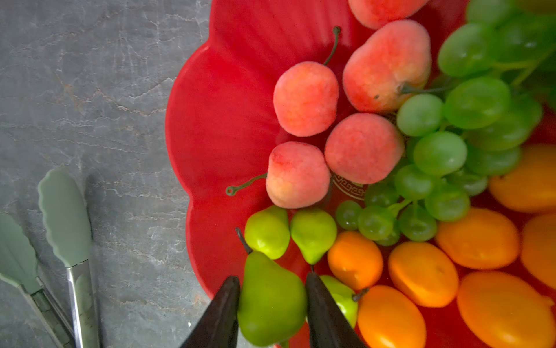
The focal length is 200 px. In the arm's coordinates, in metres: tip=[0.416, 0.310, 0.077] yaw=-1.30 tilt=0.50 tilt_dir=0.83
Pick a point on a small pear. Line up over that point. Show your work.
Small pear: at (267, 226)
Spot straight below the gripper: (274, 284)
Error right in the image ≈ -0.013 m
Error up in the image ≈ 0.018 m
Image right, in the arm's axes = (cos(yaw), sin(yaw)) = (cos(-1.30), sin(-1.30)) = (0.267, -0.964)
Image up, in the arm's axes = (-sin(yaw), cos(yaw)) = (0.964, 0.267)
Move = error right × image right + error up × image up = -0.013 × (0.267, -0.964) + 0.018 × (0.964, 0.267) = (0.014, 0.017) m
Goal = tip + move = (0.416, 0.310) + (0.014, 0.017) = (0.430, 0.327) m
Distance to move = √(0.014² + 0.017²) = 0.022 m
Lined up before moving (within 0.02 m)? 0.022 ≥ 0.02, so no
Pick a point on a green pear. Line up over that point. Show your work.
Green pear: at (273, 297)
Spot straight below the gripper: (274, 284)
Error right in the image ≈ 0.005 m
Error up in the image ≈ 0.006 m (measured parallel to the ground, though from here the point appears below the landing spot)
Image right, in the arm's axes = (cos(yaw), sin(yaw)) = (cos(-1.30), sin(-1.30)) = (0.267, -0.964)
Image up, in the arm's axes = (-sin(yaw), cos(yaw)) = (0.964, 0.267)
Move = error right × image right + error up × image up = 0.005 × (0.267, -0.964) + 0.006 × (0.964, 0.267) = (0.007, -0.003) m
Goal = tip + move = (0.416, 0.310) + (0.007, -0.003) = (0.423, 0.307) m
Distance to move = √(0.007² + (-0.003)²) = 0.008 m
Lined up before moving (within 0.02 m)? 0.008 < 0.02, so yes
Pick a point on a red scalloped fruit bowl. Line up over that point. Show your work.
Red scalloped fruit bowl: at (224, 132)
Spot straight below the gripper: (274, 284)
Error right in the image ≈ -0.044 m
Error up in the image ≈ 0.076 m
Image right, in the arm's axes = (cos(yaw), sin(yaw)) = (cos(-1.30), sin(-1.30)) = (0.267, -0.964)
Image up, in the arm's axes = (-sin(yaw), cos(yaw)) = (0.964, 0.267)
Move = error right × image right + error up × image up = -0.044 × (0.267, -0.964) + 0.076 × (0.964, 0.267) = (0.062, 0.063) m
Goal = tip + move = (0.416, 0.310) + (0.062, 0.063) = (0.478, 0.373) m
Distance to move = √(0.062² + 0.063²) = 0.088 m
Lined up before moving (within 0.02 m)? 0.088 ≥ 0.02, so no
